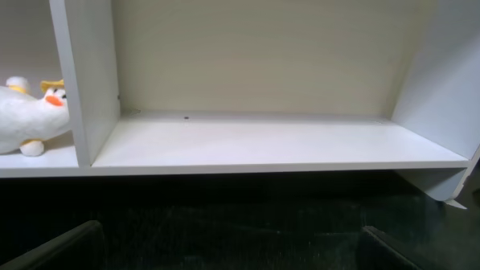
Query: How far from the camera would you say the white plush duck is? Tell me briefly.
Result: 11.0 inches.
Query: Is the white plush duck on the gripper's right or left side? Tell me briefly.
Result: Hmm, left.
